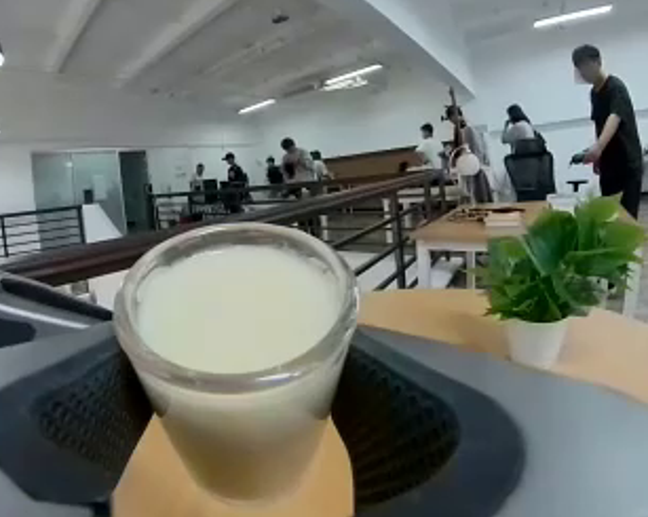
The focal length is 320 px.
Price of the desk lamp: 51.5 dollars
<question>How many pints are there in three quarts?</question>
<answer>There are six pints in three quarts.</answer>
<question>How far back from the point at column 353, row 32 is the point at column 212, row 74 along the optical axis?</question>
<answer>approximately 0.69m</answer>
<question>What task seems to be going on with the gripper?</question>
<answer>The gripper seems to be picking up or holding a glass of pale, milky liquid.</answer>
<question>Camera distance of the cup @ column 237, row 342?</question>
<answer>approximately 0.07m</answer>
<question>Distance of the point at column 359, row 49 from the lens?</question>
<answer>approximately 5.09m</answer>
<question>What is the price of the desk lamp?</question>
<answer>The desk lamp costs 51.5 dollars.</answer>
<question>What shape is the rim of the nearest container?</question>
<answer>The rim is round.</answer>
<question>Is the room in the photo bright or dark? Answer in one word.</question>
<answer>Bright</answer>
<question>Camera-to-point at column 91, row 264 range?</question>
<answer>approximately 0.63m</answer>
